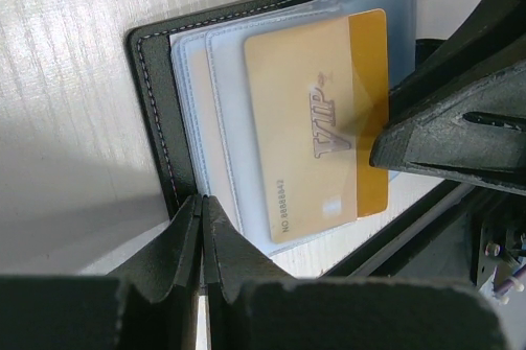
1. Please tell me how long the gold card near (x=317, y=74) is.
The longest visible dimension of the gold card near (x=317, y=74) is 8.2 cm.
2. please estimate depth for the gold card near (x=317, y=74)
Along the camera's viewing axis, the gold card near (x=317, y=74) is 14.9 cm out.
